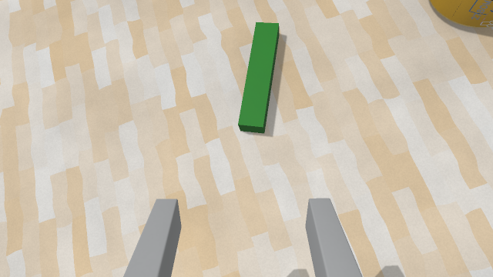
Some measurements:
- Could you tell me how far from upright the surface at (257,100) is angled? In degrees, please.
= 90
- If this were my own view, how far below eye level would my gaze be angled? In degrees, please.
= 70
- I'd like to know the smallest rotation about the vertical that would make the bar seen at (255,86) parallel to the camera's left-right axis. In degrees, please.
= 81
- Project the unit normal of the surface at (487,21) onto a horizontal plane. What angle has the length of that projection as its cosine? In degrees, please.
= 0
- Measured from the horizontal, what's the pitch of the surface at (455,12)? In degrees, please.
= 90
